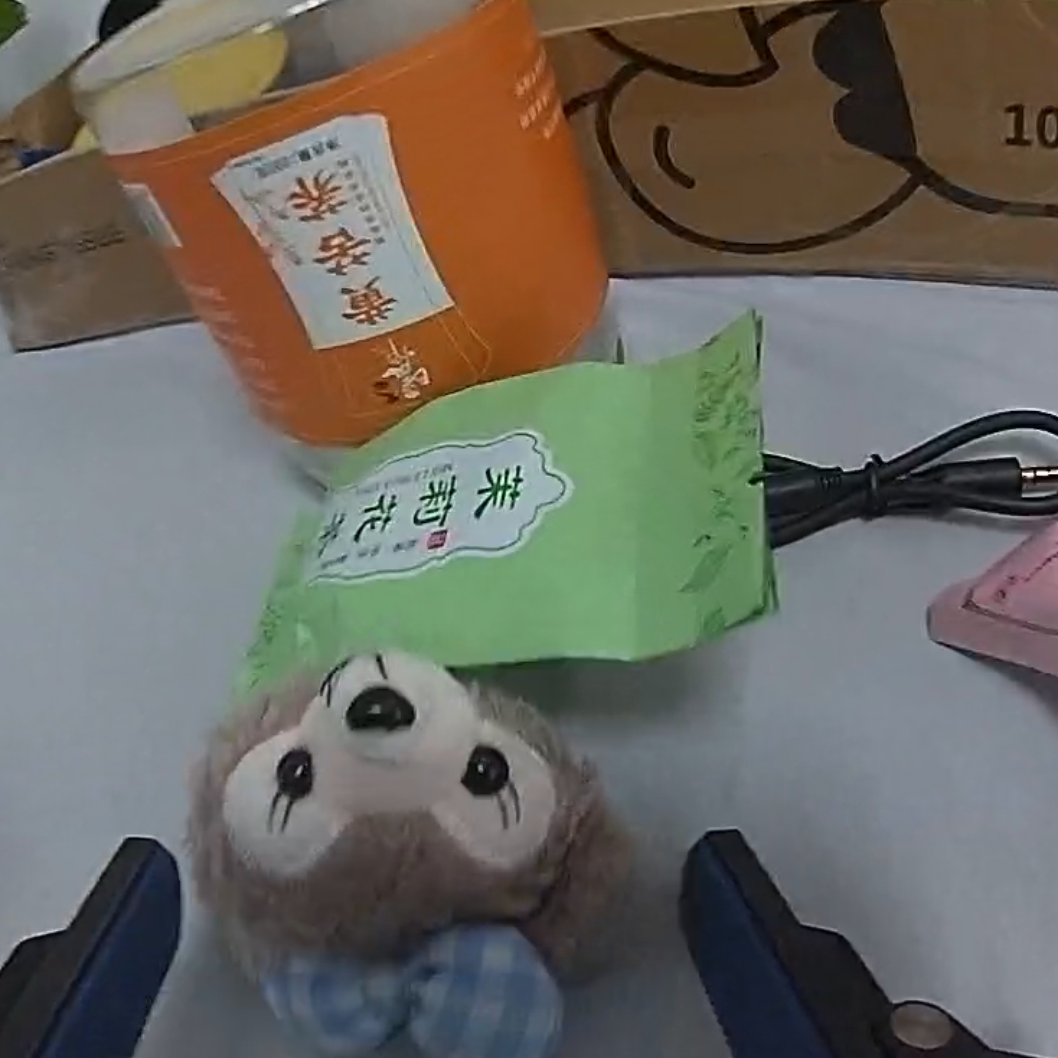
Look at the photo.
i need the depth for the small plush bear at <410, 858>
Approximately 10.4cm.
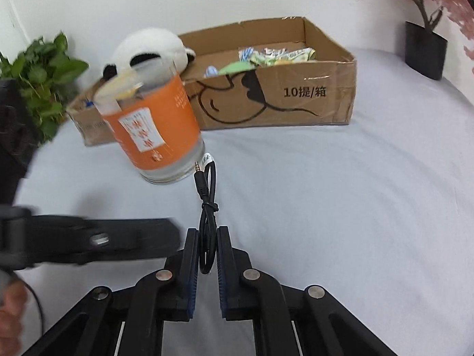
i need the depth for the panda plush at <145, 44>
Approximately 30.5cm.
